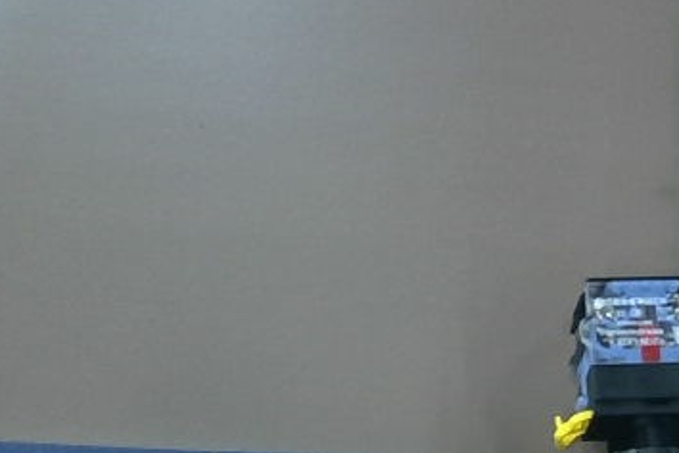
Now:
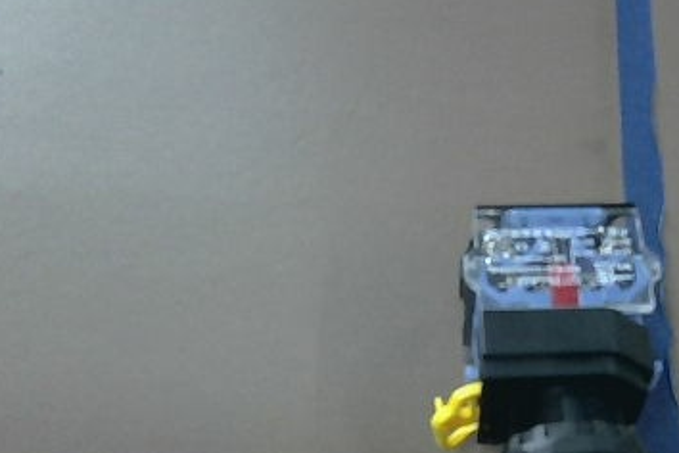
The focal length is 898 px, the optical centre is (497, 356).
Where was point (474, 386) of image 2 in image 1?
[585, 413]
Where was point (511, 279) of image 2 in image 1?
[613, 339]
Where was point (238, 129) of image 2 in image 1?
[392, 178]
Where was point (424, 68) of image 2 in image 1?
[534, 119]
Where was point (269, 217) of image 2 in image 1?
[421, 256]
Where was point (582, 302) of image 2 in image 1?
[663, 357]
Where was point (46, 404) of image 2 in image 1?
[277, 406]
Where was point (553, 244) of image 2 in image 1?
[643, 310]
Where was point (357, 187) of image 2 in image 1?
[486, 229]
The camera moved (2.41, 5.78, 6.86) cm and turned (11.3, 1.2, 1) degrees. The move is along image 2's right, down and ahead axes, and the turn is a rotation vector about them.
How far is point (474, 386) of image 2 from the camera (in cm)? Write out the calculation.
Same point in image 1: (585, 413)
Lens distortion: small
Without the rotation = (585, 413) rotated by (-11.3, -1.2, -1) degrees = (571, 594)
Shift in y = 594 - 386 = 208 px
Pixels from centre = 594 - 356 = 238 px
Depth = (focal length × move down - pixels from centre × move ahead) / shift = (898 × 5.78 - 238 × 6.86) / 208 = (5190.44 - 1632.68) / 208 = 3557.76 / 208 = 17.1 cm
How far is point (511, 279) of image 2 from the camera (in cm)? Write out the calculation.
Same point in image 1: (613, 339)
Lens distortion: small
Without the rotation = (613, 339) rotated by (-11.3, -1.2, -1) degrees = (597, 516)
Shift in y = 516 - 279 = 237 px
Pixels from centre = 516 - 356 = 160 px
Depth = (focal length × move down - pixels from centre × move ahead) / shift = (898 × 5.78 - 160 × 6.86) / 237 = (5190.44 - 1097.6) / 237 = 4092.84 / 237 = 17.3 cm
